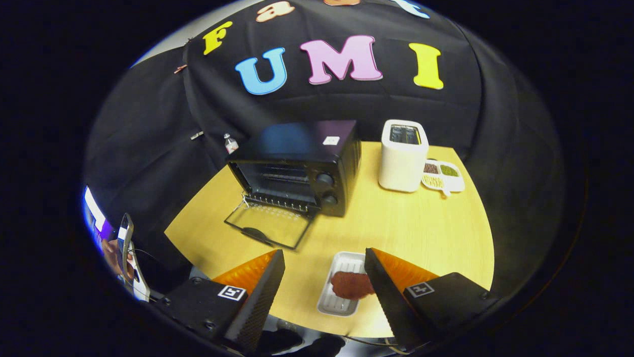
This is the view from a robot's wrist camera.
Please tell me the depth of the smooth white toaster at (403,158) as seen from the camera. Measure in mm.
363 mm

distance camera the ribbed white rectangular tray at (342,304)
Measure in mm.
215 mm

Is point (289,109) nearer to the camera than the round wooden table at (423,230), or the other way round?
the round wooden table at (423,230)

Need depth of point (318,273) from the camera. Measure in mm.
294 mm

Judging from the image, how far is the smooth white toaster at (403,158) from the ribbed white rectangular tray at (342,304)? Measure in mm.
391 mm

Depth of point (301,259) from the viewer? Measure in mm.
333 mm

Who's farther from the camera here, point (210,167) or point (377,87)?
point (210,167)

